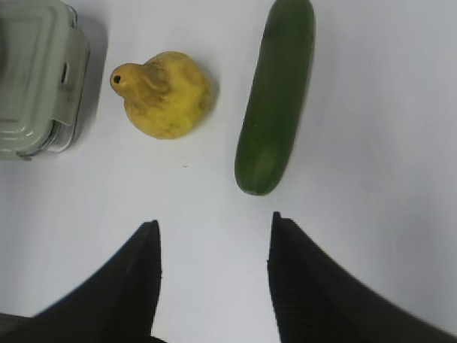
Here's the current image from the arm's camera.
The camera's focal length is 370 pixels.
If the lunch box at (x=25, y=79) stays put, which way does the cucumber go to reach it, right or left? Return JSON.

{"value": "left"}

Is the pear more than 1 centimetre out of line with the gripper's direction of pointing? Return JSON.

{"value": true}

